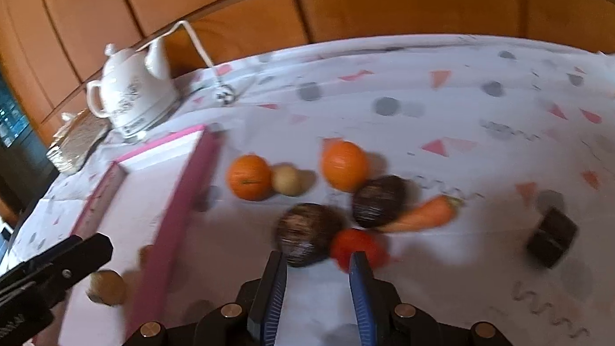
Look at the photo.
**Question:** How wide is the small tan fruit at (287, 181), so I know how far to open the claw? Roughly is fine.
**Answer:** about 25 millimetres

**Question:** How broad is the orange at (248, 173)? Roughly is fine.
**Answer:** about 38 millimetres

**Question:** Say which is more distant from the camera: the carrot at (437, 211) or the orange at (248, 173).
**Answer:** the orange

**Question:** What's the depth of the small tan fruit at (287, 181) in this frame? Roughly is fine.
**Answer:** about 222 millimetres

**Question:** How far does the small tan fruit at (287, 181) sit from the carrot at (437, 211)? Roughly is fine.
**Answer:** about 119 millimetres

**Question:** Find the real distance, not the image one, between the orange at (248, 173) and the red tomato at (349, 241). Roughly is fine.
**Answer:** about 103 millimetres

